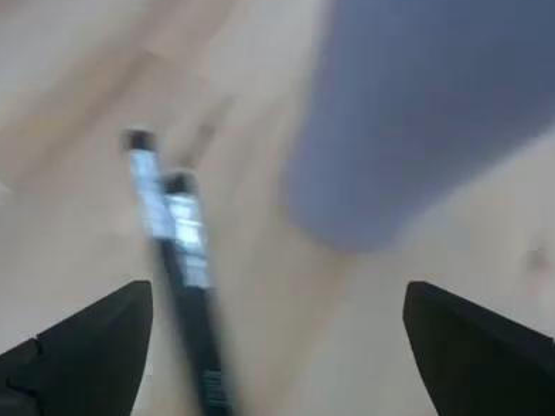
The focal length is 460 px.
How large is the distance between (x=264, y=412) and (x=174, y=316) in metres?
0.046

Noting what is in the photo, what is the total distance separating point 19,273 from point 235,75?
0.129 m

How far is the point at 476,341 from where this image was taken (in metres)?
0.083

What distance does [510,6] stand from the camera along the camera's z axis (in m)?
0.079

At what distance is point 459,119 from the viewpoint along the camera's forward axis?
10.6 cm

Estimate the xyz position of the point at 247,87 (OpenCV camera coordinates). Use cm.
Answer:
(-1.5, -5.8, 21.8)

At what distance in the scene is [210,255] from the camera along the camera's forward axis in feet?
0.584

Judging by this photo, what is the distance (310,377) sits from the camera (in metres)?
0.165

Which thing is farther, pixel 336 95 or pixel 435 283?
pixel 435 283

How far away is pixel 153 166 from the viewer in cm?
19.0

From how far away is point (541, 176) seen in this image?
0.228 metres

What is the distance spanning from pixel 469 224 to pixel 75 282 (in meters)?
0.166

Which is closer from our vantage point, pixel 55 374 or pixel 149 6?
pixel 55 374

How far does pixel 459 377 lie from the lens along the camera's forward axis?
87 millimetres

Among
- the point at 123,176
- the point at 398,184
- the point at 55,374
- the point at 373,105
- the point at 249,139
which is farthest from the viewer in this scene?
the point at 249,139

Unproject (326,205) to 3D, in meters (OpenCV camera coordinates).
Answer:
(0.017, -0.001, 0.166)

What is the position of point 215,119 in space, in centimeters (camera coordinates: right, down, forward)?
(-2.8, -4.0, 20.7)

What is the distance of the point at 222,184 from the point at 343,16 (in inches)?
3.91

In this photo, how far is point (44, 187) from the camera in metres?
0.177

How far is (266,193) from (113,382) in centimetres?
12.5

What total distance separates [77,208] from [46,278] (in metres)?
0.030

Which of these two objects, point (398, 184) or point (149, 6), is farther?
point (149, 6)

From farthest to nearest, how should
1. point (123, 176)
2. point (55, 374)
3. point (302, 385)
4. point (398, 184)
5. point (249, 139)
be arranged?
point (249, 139), point (123, 176), point (302, 385), point (398, 184), point (55, 374)
